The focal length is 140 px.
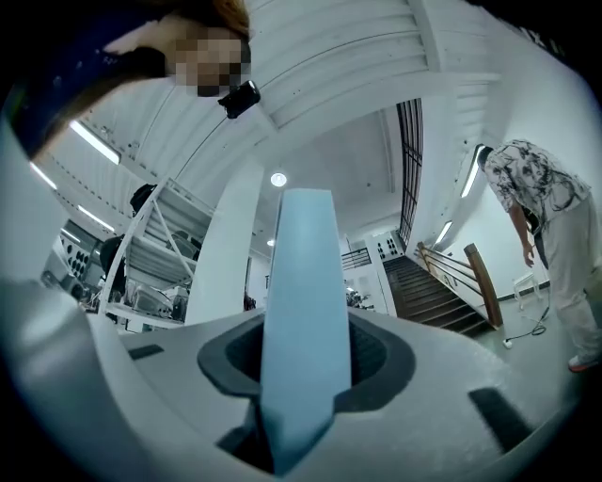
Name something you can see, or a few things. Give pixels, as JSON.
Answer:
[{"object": "folder", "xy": [306, 321]}]

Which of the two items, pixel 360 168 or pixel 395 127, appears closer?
pixel 395 127

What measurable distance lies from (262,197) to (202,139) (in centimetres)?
490.3

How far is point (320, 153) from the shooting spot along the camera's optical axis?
506.8 cm

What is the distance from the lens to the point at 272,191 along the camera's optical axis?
600.1cm

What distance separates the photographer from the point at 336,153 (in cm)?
508.0

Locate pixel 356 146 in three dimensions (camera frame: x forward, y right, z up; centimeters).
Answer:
(483.2, 212.0, 357.0)

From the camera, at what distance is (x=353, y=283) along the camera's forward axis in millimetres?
5909

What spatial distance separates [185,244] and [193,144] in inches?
56.37

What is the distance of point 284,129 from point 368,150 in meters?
5.177

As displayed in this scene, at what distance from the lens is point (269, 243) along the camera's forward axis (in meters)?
8.572

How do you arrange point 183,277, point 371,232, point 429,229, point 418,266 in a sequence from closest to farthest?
point 183,277, point 429,229, point 418,266, point 371,232

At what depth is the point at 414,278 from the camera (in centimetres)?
320.8

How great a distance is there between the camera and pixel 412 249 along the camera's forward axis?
161.71 inches

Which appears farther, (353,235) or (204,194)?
(353,235)

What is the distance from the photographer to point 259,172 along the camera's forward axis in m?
1.434

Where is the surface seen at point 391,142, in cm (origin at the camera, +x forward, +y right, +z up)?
(459.0, 361.7, 385.2)

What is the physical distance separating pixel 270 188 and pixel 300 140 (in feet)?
15.905
